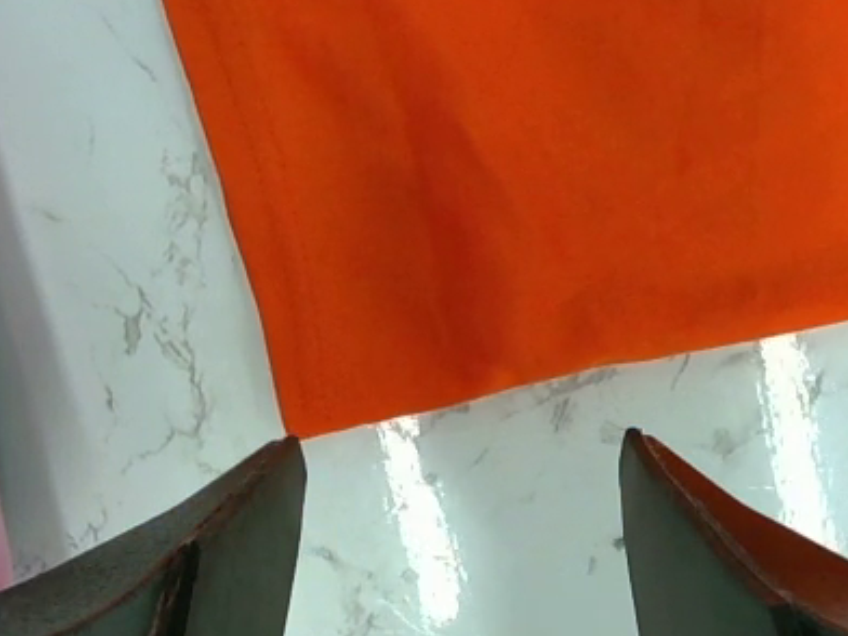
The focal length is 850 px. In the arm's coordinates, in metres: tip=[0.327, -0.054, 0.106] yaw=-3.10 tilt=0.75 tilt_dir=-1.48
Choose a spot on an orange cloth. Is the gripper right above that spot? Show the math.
Orange cloth: pixel (567, 100)
Where the gripper would land: (475, 383)
Gap right in the picture ≈ 0.025 m
Gap up in the picture ≈ 0.075 m
Picture right, in the arm's axes = (cos(yaw), sin(yaw)) = (cos(-3.10), sin(-3.10)) = (-0.999, -0.042)
Picture up, in the arm's axes = (-sin(yaw), cos(yaw)) = (0.042, -0.999)
Move = gap right × picture right + gap up × picture up = 0.025 × (-0.999, -0.042) + 0.075 × (0.042, -0.999) = (-0.022, -0.076) m
Goal = tip + move = (0.327, -0.054) + (-0.022, -0.076) = (0.305, -0.130) m
Length of the move = √((-0.022)² + (-0.076)²) = 0.079 m
Lined up (within 0.02 m)? 0.079 ≥ 0.02, so no
